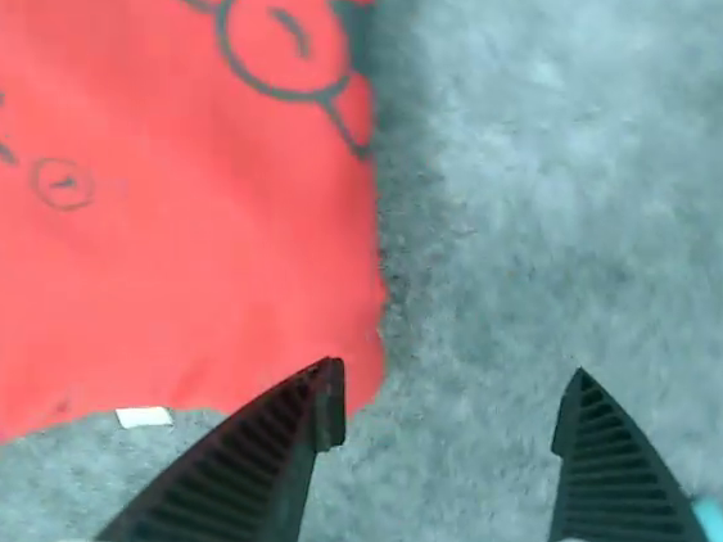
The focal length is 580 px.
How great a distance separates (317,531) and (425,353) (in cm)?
7.7

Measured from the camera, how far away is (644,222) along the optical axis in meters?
0.168

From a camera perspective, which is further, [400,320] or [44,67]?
[400,320]

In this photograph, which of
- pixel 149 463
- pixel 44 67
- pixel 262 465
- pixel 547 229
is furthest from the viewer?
pixel 149 463

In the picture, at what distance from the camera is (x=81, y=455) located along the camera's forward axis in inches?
7.32

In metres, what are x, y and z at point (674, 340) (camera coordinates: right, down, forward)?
(0.101, 0.022, 0.182)

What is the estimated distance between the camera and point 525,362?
0.182m

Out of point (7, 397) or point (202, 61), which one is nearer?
point (202, 61)

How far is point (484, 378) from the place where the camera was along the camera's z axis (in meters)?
0.184

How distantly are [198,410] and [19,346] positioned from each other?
5.3cm

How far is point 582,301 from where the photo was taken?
6.91 inches

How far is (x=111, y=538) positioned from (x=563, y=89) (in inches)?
5.61

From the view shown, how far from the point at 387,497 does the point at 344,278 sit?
84 mm

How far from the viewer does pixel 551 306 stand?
0.176m

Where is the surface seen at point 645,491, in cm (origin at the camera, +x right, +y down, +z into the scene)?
(4.4, 3.4, 8.7)

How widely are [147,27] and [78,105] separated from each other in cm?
2.6

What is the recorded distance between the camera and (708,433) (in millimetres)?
196

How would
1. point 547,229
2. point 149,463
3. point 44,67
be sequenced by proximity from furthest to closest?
point 149,463 → point 547,229 → point 44,67

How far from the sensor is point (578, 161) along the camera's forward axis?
160 millimetres

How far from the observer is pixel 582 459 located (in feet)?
0.315

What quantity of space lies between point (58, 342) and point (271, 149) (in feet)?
0.273

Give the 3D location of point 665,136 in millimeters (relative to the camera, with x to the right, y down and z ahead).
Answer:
(85, -37, 159)

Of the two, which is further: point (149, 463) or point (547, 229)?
point (149, 463)
